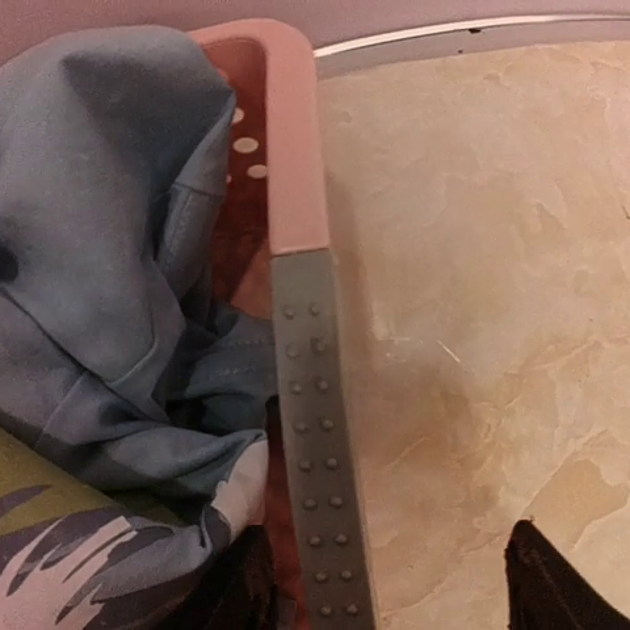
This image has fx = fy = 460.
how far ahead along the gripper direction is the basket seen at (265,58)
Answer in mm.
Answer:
54 mm
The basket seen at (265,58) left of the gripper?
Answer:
yes
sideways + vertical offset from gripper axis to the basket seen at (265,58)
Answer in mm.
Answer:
29 mm left; 100 mm up
